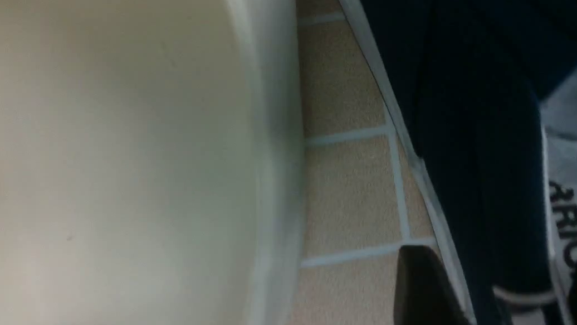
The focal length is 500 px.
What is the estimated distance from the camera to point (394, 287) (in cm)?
16.9

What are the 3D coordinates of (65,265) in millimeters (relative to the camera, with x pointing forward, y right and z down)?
(148, -64, 29)

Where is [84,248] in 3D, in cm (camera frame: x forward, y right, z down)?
(14.8, -5.9, 2.5)

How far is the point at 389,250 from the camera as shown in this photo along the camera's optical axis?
0.17m

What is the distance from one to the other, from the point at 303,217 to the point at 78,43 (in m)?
0.08

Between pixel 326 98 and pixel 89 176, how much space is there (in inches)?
3.00

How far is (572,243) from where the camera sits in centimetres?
16.8

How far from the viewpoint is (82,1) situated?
14.7cm

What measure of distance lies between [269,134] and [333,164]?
0.109 ft

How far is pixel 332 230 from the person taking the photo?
16.8 centimetres

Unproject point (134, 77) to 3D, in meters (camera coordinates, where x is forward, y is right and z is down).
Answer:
(0.148, -0.044, -0.025)

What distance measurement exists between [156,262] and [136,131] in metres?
0.04

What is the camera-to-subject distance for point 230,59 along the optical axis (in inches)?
5.73

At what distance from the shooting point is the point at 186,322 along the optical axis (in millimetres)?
150

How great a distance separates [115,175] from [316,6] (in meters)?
0.08

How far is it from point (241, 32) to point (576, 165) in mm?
117

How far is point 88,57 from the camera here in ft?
0.48

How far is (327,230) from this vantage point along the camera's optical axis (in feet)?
0.55
